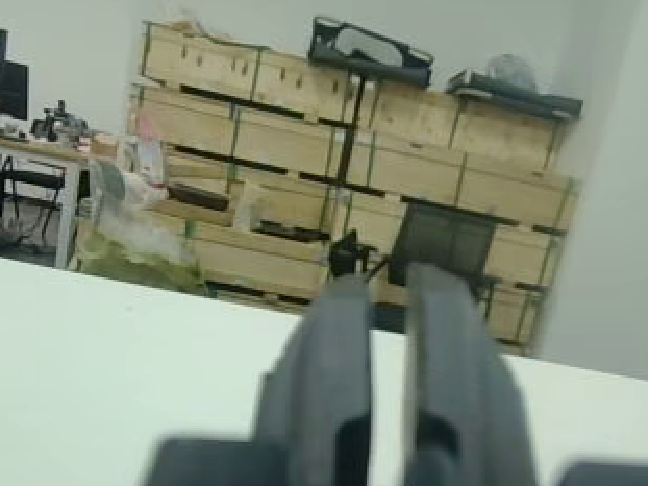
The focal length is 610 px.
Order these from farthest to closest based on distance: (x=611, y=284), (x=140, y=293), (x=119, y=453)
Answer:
(x=611, y=284) > (x=140, y=293) > (x=119, y=453)

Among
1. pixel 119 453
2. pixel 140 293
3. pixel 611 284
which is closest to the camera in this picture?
pixel 119 453

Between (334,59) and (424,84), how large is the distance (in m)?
0.48

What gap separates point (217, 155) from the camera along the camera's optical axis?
3.43 meters

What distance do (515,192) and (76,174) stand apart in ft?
7.07

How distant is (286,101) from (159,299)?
281.1 cm

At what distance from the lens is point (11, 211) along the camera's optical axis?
3957 mm

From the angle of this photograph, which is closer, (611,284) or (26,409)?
(26,409)

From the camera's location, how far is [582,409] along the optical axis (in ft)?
1.80

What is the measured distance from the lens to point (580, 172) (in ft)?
10.08

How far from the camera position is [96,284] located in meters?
0.72

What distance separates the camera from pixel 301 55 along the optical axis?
3698 millimetres

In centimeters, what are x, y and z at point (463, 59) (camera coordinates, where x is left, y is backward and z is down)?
(-80.3, -364.4, -103.8)

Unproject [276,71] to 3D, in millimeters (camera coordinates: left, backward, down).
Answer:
(237, -3392, -869)

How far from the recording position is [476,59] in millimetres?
3638

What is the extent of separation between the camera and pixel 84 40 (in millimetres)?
4052

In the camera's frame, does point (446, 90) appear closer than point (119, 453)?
No

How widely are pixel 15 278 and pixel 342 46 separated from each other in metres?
2.89

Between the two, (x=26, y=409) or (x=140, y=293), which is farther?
(x=140, y=293)

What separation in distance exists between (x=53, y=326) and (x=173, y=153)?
3.01 meters

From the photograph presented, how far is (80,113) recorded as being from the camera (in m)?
4.07

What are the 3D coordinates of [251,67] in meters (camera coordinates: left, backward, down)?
(0.365, -3.405, -0.888)

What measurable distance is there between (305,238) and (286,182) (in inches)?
12.72
